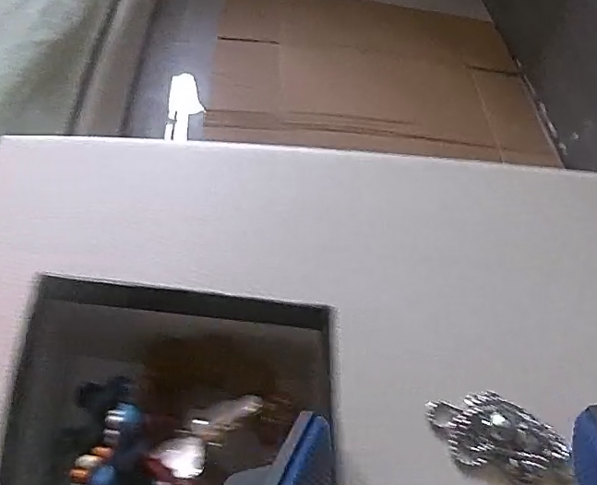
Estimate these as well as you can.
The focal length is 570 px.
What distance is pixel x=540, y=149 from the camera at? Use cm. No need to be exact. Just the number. 105
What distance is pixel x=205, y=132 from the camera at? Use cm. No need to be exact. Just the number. 96
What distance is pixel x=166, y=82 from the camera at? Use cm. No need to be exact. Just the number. 103
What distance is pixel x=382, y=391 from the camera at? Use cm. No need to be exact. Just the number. 23
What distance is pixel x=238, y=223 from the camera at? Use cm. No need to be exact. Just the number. 28
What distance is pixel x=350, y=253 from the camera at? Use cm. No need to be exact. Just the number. 28
